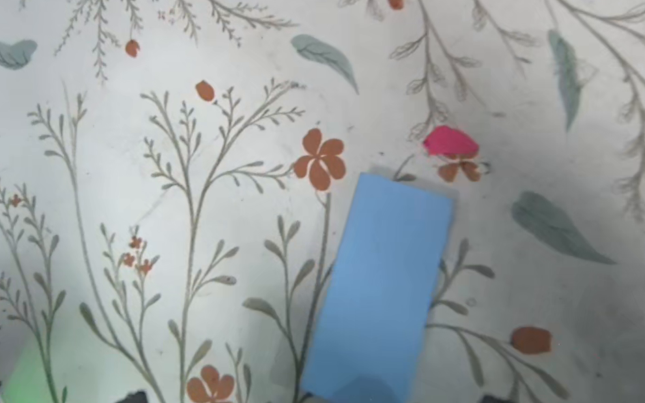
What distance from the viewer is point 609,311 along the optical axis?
13.7 cm

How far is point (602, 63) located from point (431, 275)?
9.3 centimetres

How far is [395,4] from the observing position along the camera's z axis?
0.548 ft

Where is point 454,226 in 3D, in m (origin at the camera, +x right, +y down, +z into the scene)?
(0.042, 0.007, 0.147)

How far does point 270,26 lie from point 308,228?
74mm

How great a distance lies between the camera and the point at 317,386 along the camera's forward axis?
0.129m

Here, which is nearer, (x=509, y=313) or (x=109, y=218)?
(x=509, y=313)

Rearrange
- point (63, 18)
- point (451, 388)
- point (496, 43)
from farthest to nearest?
point (63, 18) > point (496, 43) > point (451, 388)

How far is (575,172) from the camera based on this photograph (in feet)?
0.480

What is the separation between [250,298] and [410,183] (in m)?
0.063

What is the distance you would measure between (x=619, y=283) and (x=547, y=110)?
0.177 ft

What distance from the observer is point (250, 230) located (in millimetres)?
155

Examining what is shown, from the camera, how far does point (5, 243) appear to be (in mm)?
164

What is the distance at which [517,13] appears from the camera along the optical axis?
0.160m

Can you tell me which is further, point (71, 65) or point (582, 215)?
point (71, 65)

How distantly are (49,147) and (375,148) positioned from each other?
12.1 centimetres

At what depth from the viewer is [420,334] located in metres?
0.128

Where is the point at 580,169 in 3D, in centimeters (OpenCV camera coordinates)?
(8.2, -1.0, 14.6)

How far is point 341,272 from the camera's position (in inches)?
5.27

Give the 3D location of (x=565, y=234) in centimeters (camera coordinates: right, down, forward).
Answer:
(7.5, 0.9, 14.3)

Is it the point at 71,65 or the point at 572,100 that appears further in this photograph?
the point at 71,65

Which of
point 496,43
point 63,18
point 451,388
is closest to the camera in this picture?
point 451,388

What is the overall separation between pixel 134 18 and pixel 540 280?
0.172m
